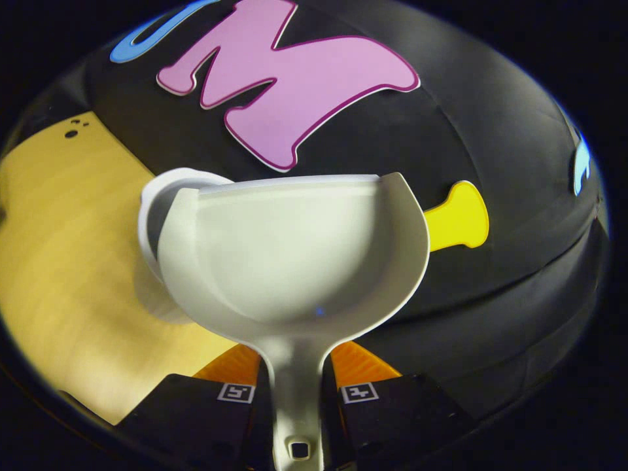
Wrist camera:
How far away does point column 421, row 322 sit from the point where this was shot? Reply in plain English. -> The depth of point column 421, row 322 is 51.7 cm.
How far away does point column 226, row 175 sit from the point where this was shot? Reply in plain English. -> The depth of point column 226, row 175 is 35.2 cm.
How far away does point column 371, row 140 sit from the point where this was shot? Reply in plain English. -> The depth of point column 371, row 140 is 26.5 cm.
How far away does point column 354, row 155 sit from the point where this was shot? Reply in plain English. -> The depth of point column 354, row 155 is 28.7 cm.
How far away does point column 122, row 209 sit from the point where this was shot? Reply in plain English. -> The depth of point column 122, row 209 is 33.6 cm.
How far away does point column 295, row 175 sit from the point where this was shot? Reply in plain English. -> The depth of point column 295, row 175 is 33.0 cm.
